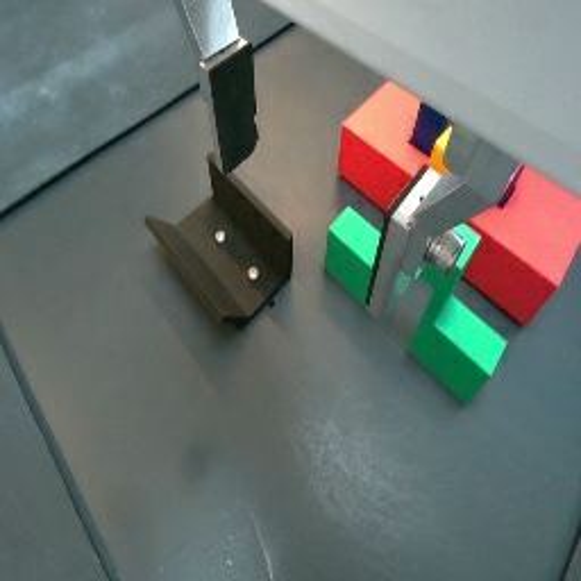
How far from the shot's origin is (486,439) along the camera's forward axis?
0.291 metres

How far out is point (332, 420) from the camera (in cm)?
29.7

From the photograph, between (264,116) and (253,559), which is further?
(264,116)

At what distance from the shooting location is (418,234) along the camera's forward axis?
4.13 inches

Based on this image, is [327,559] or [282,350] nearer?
[327,559]

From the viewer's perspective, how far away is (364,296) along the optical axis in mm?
336

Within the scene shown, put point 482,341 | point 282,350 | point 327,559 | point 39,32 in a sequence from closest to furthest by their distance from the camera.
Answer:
point 327,559
point 482,341
point 282,350
point 39,32

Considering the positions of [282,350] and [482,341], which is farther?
[282,350]

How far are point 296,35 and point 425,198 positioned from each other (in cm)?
53.8

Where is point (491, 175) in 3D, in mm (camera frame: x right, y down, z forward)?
(50, -21, 84)

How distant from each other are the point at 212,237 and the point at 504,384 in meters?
0.297

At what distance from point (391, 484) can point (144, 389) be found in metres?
0.215

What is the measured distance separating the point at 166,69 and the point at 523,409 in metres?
0.502

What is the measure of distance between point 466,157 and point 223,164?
10.7 centimetres

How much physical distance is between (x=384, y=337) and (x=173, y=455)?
0.201 meters

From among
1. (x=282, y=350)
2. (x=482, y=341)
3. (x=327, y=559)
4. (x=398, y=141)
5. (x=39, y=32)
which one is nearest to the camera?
(x=327, y=559)

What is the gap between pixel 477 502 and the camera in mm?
270

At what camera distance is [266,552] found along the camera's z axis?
0.839ft

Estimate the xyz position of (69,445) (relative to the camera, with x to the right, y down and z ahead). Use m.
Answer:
(-0.176, 0.096, 0.288)

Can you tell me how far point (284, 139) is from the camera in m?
0.452

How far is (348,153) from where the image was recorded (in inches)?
15.49

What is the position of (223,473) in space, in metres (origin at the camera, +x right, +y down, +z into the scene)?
(-0.048, 0.109, 0.279)

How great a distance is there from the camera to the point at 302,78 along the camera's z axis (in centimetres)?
50.9
